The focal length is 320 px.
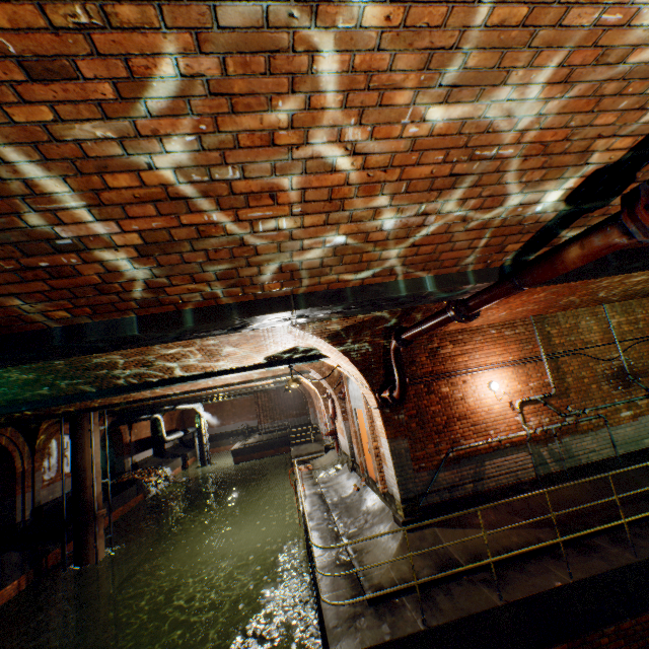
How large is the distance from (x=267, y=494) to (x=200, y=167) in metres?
30.4

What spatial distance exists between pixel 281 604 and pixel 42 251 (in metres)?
17.2

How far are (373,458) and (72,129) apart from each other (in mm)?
9375

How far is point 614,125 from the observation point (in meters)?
1.80

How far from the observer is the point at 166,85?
3.83 feet

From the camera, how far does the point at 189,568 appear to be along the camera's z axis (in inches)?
752

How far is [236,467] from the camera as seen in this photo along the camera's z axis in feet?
90.7

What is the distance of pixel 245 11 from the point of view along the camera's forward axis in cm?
100

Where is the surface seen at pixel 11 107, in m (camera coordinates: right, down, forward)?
(-1.10, -0.76, 1.14)

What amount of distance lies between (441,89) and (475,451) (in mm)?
8018

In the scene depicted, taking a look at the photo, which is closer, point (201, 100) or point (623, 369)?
point (201, 100)

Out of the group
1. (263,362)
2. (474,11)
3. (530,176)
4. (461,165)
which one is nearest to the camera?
(474,11)

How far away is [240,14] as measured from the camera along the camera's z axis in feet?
3.30

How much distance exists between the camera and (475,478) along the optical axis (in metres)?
7.51

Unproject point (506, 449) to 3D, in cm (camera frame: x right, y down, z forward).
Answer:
(435, 299, 775)

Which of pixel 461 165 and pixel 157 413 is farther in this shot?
pixel 157 413

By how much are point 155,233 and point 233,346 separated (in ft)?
15.1

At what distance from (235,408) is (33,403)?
34.9 m

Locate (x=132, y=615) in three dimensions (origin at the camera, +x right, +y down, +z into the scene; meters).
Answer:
(-8.91, 13.47, 15.05)

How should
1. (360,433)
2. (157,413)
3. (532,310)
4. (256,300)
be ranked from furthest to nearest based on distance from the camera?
(157,413), (360,433), (532,310), (256,300)

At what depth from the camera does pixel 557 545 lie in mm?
5992

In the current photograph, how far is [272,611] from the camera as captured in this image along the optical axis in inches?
535

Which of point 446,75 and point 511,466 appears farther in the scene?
point 511,466
